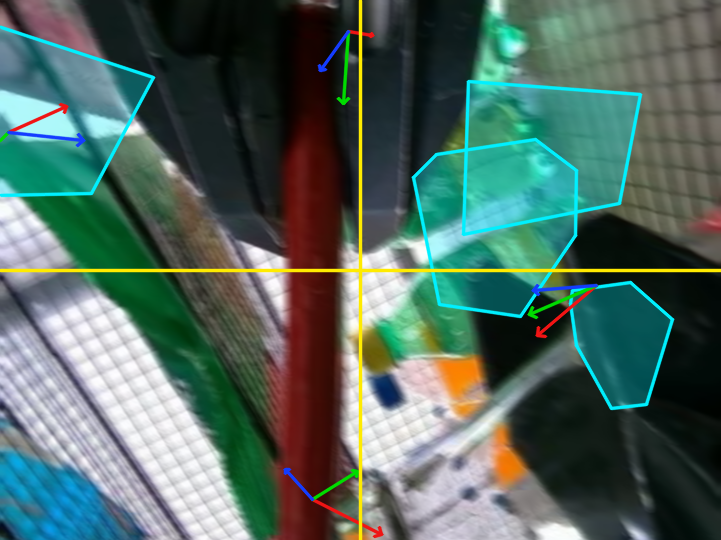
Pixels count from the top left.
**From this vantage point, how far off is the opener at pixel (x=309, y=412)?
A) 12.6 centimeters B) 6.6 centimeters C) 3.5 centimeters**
B

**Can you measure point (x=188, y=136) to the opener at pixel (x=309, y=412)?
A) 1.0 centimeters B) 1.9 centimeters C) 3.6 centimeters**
C

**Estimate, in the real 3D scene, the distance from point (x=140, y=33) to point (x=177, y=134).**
1.3 centimeters

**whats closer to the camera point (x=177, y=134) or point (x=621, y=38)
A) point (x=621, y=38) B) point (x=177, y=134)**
B

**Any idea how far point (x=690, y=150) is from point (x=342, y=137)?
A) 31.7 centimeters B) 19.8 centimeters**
B

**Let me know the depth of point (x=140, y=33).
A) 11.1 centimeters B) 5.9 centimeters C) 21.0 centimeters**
B

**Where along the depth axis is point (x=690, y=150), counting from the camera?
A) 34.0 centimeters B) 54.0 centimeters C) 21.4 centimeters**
C

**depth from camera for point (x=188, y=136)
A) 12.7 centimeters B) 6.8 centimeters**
B

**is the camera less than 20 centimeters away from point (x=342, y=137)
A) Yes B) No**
A

